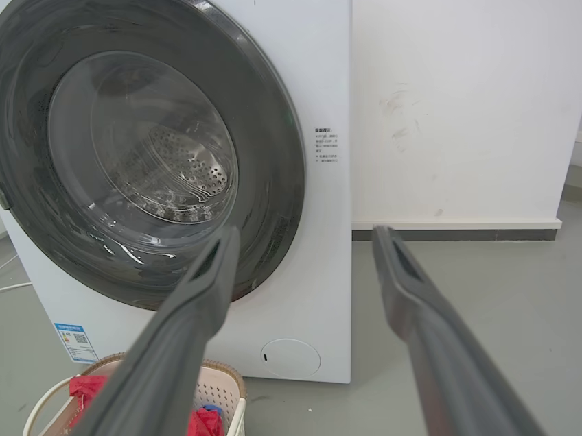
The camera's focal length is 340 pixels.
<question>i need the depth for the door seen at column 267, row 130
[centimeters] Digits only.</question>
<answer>41</answer>
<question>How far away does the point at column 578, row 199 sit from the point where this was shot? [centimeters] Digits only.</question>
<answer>127</answer>
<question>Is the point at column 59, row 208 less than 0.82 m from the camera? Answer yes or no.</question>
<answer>Yes</answer>
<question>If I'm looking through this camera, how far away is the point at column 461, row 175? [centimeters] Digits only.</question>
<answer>101</answer>
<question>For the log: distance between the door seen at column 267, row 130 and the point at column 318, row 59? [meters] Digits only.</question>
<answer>0.10</answer>
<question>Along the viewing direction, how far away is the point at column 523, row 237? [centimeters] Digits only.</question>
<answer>107</answer>
